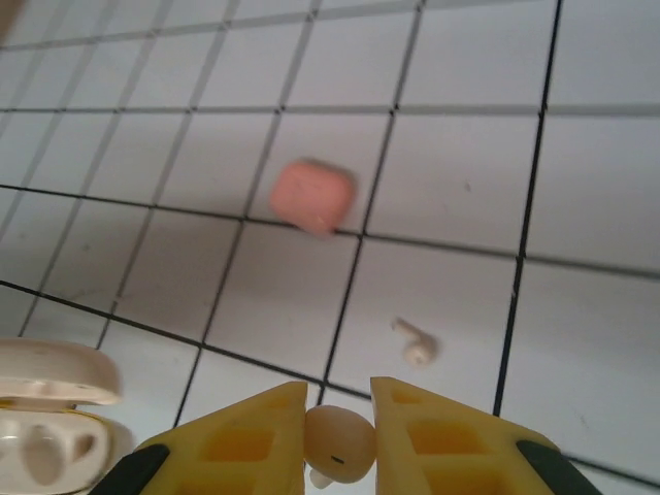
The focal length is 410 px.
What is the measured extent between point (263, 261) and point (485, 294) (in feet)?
0.51

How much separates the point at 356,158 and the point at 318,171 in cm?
3.4

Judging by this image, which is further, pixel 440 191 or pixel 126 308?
pixel 126 308

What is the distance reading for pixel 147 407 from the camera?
0.967 ft

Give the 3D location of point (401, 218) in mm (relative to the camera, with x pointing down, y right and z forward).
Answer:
(-22, 48, 272)

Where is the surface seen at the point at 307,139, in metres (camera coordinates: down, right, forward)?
(-0.089, -0.017, 0.322)

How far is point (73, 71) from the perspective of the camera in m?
0.48

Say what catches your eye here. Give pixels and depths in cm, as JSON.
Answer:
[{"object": "pink block", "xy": [312, 196], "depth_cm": 27.8}]

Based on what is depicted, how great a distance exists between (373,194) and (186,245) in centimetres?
15.9

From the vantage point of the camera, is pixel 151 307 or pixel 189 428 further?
pixel 151 307

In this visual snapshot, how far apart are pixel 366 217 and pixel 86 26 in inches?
18.87

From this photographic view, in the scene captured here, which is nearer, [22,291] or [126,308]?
[126,308]

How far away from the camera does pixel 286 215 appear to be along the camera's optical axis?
290mm

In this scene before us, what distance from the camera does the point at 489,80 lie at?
28.1cm

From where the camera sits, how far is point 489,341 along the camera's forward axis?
22.9 centimetres

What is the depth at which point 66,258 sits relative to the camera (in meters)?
0.38

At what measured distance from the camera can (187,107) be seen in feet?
1.27

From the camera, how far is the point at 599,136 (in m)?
0.24
